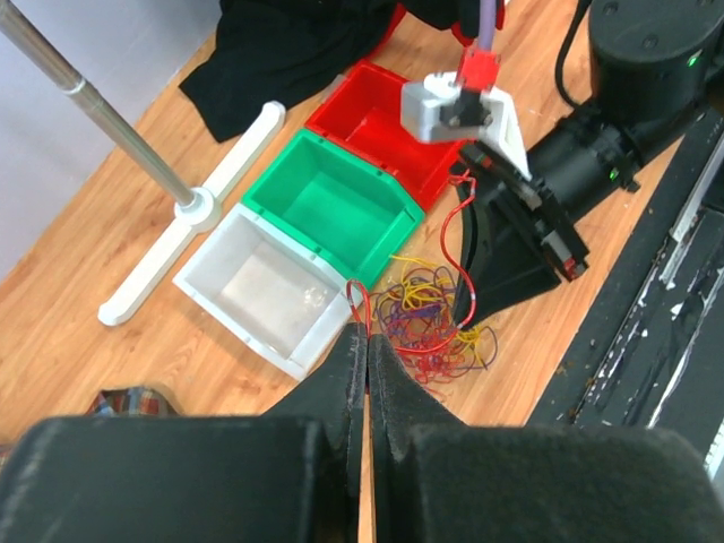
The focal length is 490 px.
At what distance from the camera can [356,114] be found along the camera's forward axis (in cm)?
66.1

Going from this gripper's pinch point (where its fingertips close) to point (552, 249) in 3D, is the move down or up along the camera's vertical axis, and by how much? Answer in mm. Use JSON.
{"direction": "up", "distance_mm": 34}

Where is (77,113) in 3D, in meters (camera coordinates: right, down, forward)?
(-0.398, -0.221, 0.686)

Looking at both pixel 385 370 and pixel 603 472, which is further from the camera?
pixel 385 370

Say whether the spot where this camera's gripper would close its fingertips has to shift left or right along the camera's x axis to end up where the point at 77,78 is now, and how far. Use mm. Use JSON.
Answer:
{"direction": "left", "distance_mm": 255}

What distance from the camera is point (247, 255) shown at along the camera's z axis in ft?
2.070

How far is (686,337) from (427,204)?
31.2 cm

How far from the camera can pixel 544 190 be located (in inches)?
10.75

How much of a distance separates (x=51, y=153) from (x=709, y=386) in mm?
856

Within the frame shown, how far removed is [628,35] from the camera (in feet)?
0.738

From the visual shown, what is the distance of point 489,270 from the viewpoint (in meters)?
0.326

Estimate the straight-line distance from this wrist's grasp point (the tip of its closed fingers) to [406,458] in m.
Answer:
0.108

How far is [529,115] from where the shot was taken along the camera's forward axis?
2.071 ft

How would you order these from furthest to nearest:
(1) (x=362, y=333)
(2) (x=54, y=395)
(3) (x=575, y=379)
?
(2) (x=54, y=395) > (3) (x=575, y=379) > (1) (x=362, y=333)

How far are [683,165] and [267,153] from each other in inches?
20.97

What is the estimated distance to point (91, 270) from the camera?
26.94 inches

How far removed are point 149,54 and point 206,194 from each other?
0.261 meters

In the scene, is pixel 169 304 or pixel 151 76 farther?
pixel 151 76

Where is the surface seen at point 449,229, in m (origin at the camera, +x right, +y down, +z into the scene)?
(0.107, -0.052, 0.598)

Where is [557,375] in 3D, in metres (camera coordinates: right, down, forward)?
(0.211, 0.112, 0.521)

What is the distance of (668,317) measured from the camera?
1.680 feet

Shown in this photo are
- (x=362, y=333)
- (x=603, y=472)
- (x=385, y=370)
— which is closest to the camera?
(x=603, y=472)

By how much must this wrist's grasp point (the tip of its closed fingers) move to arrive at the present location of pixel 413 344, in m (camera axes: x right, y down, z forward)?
(0.057, 0.063, 0.405)

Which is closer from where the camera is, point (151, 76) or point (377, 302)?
point (377, 302)

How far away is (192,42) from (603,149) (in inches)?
27.91

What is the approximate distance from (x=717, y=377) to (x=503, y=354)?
21.0 cm

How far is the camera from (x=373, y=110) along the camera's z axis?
26.64 inches
